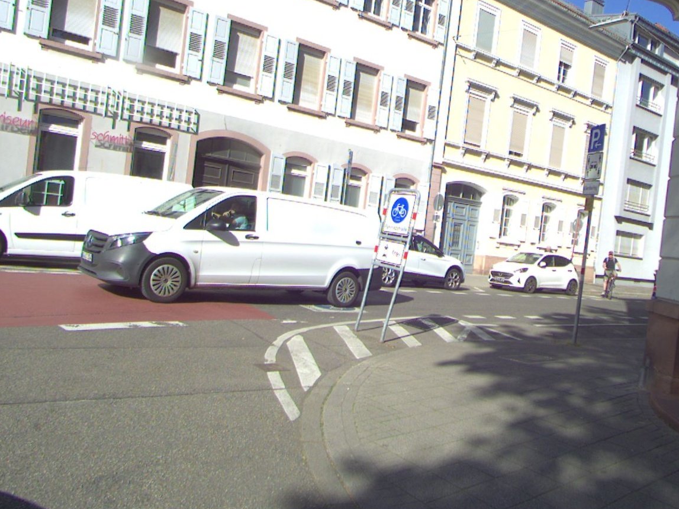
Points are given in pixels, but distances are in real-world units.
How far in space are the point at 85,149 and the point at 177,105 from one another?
283 centimetres

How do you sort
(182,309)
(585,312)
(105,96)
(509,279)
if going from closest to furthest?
(182,309) < (585,312) < (105,96) < (509,279)

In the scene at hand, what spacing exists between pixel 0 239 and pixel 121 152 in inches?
248

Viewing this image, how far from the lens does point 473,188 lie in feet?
82.1

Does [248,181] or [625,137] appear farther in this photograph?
[625,137]

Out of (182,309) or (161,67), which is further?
(161,67)

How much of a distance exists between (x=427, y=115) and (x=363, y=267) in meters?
13.1

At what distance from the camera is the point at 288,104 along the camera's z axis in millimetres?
19465

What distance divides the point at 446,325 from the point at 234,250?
13.2 feet

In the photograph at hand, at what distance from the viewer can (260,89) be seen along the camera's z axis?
62.0ft

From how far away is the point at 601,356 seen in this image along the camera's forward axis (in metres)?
8.08

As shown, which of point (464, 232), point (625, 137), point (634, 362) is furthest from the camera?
point (625, 137)

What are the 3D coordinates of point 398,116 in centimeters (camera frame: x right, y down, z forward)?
(225, -504, 2187)

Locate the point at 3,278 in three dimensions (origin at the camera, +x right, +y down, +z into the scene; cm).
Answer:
(-518, 35, 959)

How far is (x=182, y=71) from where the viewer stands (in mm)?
17591

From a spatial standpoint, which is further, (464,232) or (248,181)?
(464,232)

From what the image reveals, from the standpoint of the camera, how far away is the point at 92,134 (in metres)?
16.5

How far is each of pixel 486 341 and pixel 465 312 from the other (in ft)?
11.1

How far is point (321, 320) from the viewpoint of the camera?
9571 mm

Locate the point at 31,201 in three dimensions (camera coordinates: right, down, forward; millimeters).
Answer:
(-5663, -949, 11314)

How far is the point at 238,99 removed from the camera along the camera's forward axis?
18.6 meters

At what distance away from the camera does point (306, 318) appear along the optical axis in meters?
9.53

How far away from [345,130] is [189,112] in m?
5.56
